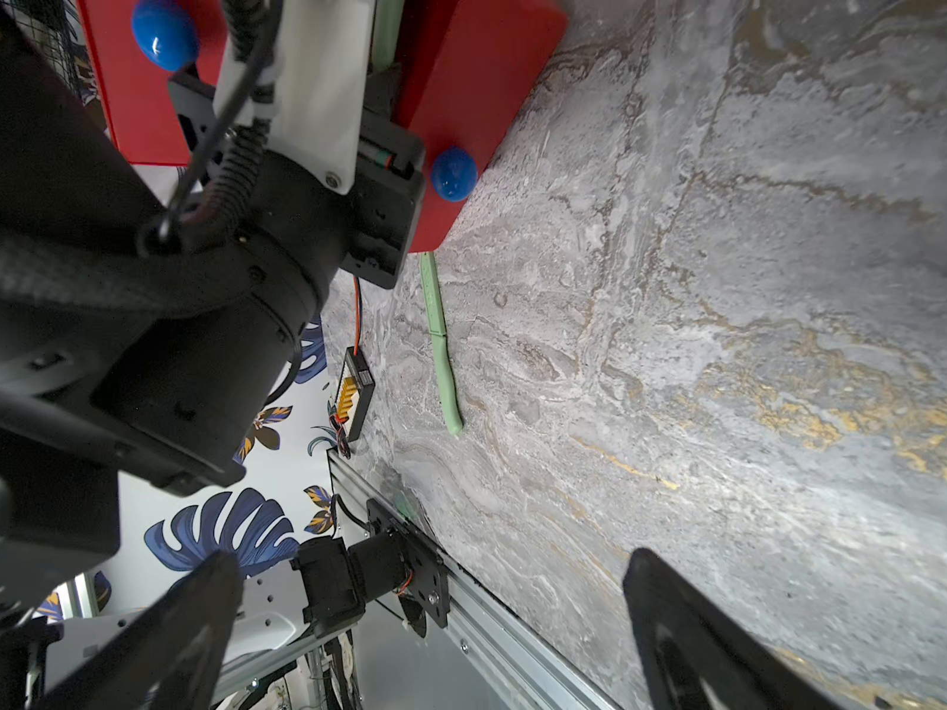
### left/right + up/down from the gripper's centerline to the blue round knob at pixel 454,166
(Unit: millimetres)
right by 10 millimeters, up by 71 millimeters

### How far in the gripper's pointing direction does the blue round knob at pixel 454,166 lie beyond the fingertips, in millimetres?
206 millimeters

